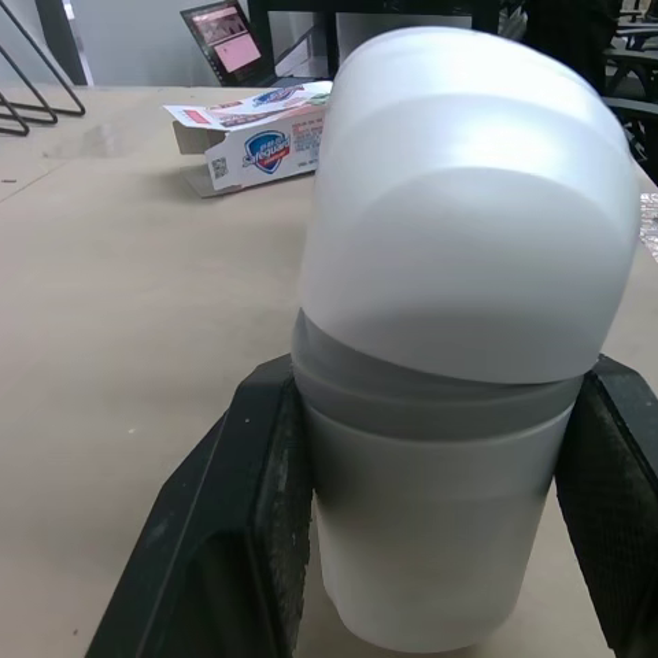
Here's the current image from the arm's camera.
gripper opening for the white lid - 41 mm
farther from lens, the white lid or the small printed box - The small printed box
